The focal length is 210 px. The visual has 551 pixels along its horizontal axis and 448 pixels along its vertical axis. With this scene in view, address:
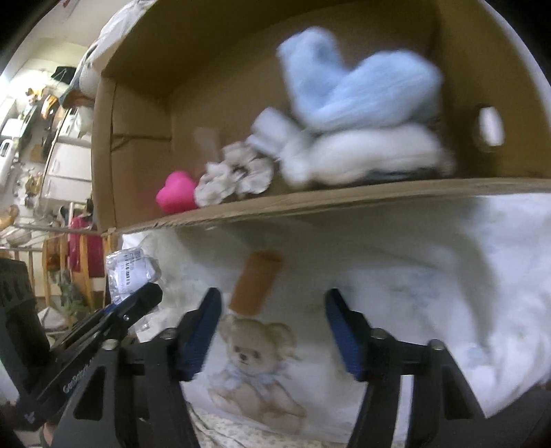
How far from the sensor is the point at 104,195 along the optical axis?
5.89 inches

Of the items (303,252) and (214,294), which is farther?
(303,252)

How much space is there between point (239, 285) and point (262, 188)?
8.0 centimetres

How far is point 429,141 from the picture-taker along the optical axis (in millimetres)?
67

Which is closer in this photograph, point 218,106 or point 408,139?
point 408,139

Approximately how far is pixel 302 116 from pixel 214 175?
0.308 ft

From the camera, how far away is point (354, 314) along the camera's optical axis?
9.0 cm

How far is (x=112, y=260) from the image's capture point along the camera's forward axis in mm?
142

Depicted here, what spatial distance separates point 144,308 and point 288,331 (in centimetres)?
11.2

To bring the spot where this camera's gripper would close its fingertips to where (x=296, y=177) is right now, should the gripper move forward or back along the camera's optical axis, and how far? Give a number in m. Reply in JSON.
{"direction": "back", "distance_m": 0.023}

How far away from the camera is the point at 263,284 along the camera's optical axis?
0.161 metres

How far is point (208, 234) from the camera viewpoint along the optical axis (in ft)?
0.620

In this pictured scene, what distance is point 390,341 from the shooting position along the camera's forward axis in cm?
6.8

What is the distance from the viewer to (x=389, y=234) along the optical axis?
109mm

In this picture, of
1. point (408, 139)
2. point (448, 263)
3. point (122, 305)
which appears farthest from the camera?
point (122, 305)

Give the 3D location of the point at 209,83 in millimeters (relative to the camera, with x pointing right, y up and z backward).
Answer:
(-68, 166, -174)

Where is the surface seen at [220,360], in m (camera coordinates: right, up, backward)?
(-0.053, -0.119, -0.179)

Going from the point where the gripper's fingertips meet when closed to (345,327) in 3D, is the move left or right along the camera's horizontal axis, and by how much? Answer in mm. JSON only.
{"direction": "right", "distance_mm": 31}

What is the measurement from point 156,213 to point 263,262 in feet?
0.434

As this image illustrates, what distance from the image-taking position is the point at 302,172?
103 mm

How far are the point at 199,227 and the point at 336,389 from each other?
7.29 inches

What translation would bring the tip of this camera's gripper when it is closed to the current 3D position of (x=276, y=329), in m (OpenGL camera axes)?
(0.001, -0.034, -0.026)

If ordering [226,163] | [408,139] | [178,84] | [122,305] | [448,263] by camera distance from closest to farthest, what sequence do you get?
[408,139]
[448,263]
[122,305]
[226,163]
[178,84]

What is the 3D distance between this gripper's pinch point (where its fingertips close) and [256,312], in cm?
4.5

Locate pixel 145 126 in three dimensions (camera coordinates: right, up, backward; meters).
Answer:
(-0.145, 0.126, -0.181)

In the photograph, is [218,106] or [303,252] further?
[218,106]

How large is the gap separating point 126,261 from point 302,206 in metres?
0.160
